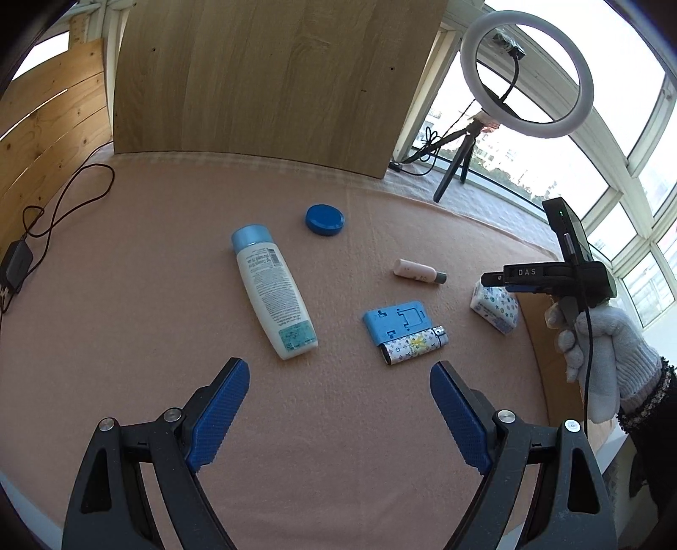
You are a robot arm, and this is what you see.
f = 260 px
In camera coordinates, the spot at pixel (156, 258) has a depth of 0.24 m.
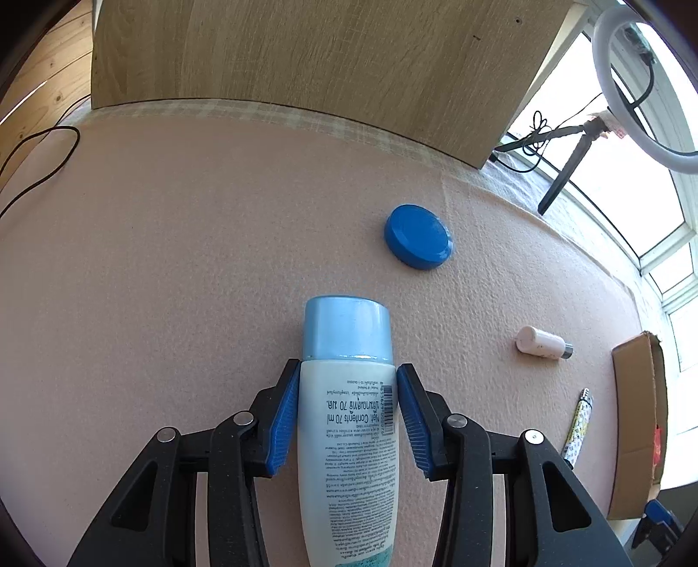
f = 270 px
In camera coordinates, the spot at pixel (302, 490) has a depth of 0.09 m.
